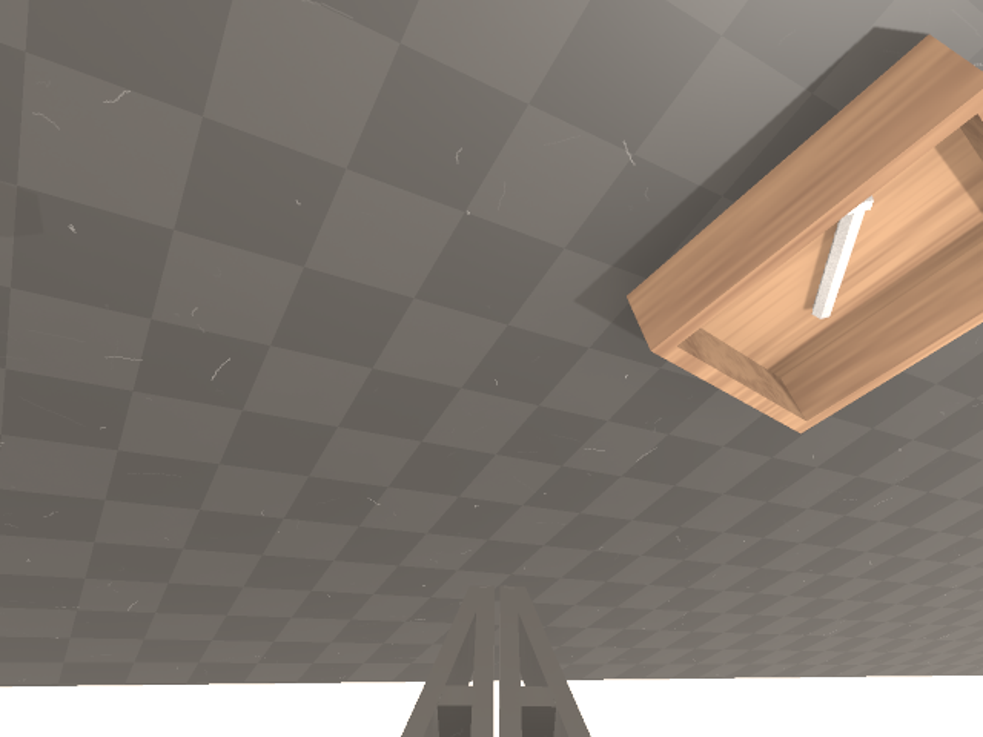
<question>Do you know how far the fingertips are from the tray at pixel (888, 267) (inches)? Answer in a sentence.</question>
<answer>The separation between the fingertips and the tray measures 7.7 inches.</answer>
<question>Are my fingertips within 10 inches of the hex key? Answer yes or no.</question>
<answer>yes</answer>
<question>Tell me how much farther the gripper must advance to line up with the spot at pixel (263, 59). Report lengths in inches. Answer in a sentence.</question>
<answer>The fingertips would draw even with the spot at pixel (263, 59) after a forward move of 3.4 inches.</answer>
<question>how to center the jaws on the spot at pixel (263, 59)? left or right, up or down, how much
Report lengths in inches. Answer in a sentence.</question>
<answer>In the plane perpendicular to the gripper's axis, the tool must move to align with the spot at pixel (263, 59) by 2.1 inches to the left and 2.9 inches up.</answer>
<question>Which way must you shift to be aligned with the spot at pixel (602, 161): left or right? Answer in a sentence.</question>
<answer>Measured against the claw, the spot at pixel (602, 161) lies right.</answer>
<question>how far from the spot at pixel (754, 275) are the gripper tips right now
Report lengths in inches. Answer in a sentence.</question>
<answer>From the fingertips, the distance to the spot at pixel (754, 275) comes to 4.9 inches.</answer>
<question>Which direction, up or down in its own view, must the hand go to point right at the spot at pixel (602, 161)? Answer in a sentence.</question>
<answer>In the wrist camera frame, the gripper points at the spot at pixel (602, 161) by going up.</answer>
